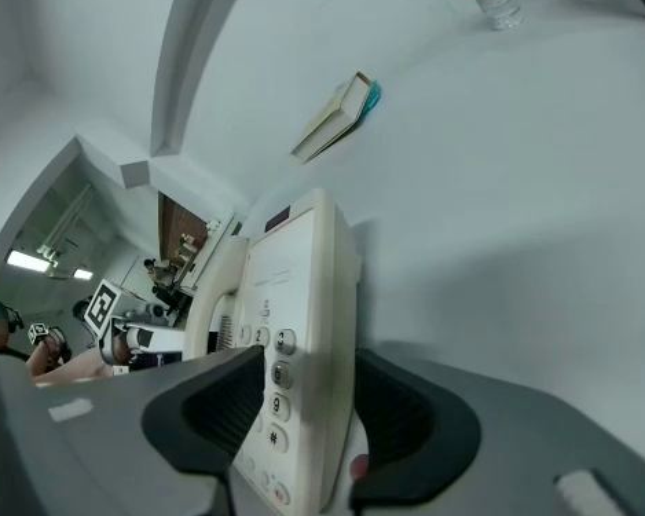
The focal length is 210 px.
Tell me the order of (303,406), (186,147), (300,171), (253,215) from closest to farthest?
(303,406) → (300,171) → (253,215) → (186,147)

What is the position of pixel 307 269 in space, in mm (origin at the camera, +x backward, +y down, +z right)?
(-121, 6, -9)

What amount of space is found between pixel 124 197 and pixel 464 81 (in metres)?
2.882

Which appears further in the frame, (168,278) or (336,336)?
(168,278)

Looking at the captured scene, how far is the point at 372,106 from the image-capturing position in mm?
333

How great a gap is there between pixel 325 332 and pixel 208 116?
1.095 meters

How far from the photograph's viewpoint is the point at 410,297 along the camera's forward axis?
0.385ft

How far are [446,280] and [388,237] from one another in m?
0.061

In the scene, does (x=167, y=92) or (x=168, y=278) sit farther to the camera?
(x=168, y=278)

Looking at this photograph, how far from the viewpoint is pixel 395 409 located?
0.065m

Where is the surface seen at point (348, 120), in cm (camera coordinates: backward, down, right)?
(-31.7, -23.6, 4.7)

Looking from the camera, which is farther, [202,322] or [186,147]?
[186,147]

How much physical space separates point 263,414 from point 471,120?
266 mm

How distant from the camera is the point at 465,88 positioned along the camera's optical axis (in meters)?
0.161

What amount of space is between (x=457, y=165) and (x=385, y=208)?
6.8 cm

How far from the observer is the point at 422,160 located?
0.549ft

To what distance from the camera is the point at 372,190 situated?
0.677 feet

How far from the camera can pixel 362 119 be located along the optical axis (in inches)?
13.47

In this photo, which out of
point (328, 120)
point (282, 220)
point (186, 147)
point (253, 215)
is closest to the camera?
point (282, 220)

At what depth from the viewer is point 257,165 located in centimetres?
97.6

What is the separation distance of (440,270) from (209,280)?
15.9 centimetres

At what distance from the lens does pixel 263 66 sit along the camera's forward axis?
0.532m

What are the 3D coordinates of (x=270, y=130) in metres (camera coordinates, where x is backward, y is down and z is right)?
(-0.762, -0.532, -0.213)
